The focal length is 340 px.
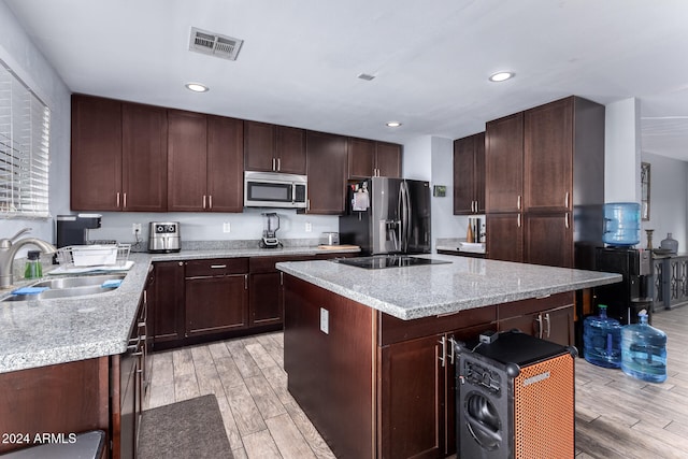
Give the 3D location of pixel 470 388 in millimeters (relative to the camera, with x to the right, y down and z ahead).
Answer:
(515, 649, 1372)

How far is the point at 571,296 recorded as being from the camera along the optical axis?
2.07 meters

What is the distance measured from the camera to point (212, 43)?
2.20m

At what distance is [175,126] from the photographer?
11.4ft

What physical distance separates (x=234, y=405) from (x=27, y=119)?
2184 mm

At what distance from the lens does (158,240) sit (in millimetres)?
3334

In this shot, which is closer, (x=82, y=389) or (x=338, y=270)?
(x=82, y=389)

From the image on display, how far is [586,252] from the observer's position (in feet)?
10.2

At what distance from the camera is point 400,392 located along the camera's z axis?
1.41 m

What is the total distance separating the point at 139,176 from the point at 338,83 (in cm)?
216

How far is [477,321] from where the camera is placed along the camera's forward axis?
1588 millimetres

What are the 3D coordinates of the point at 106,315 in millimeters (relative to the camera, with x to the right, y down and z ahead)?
(-789, 286, 1120)

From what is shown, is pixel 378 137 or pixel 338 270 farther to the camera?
pixel 378 137

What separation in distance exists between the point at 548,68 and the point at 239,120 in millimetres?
2984

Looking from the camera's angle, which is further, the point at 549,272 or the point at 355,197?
the point at 355,197

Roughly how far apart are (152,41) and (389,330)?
2307 mm

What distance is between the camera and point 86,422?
0.88 meters

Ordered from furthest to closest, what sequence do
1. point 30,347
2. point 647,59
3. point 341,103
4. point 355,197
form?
point 355,197, point 341,103, point 647,59, point 30,347

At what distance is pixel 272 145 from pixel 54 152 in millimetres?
1987

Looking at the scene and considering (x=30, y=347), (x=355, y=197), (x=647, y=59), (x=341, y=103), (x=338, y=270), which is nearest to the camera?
(x=30, y=347)

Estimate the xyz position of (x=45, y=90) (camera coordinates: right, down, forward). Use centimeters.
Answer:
(-209, -97, 236)

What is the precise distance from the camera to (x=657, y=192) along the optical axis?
5.46 m

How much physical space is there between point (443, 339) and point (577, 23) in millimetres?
1968
